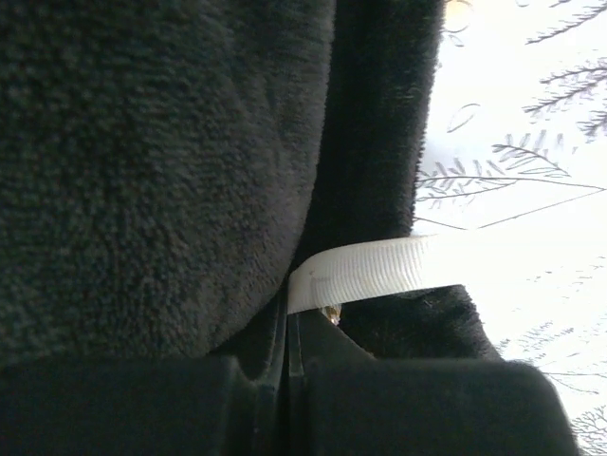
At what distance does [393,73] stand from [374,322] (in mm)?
81

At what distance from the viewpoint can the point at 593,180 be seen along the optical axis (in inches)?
5.01

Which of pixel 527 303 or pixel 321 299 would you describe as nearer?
pixel 321 299

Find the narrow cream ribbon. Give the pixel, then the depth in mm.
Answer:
[366, 271], 126 mm

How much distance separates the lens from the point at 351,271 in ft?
0.412

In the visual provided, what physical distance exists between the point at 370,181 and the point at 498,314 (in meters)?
0.071

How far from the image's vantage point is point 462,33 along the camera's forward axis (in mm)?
124

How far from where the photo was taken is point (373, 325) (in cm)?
14.2

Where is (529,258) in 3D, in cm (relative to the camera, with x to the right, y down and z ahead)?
(7.7, 1.1, 13.9)

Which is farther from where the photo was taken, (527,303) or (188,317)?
(527,303)

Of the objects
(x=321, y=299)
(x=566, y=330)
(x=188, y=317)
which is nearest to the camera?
(x=188, y=317)

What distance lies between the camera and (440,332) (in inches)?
5.53

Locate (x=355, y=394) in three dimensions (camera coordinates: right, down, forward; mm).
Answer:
(4, 13, 32)

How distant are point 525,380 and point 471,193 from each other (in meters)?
0.114

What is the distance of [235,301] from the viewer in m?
0.092

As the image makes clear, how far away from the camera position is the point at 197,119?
66mm

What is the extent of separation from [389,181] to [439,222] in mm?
31

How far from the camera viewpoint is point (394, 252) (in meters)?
0.127

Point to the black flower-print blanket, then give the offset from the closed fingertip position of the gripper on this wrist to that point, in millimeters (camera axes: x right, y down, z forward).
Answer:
[82, 142], offset (-24, -31, -97)
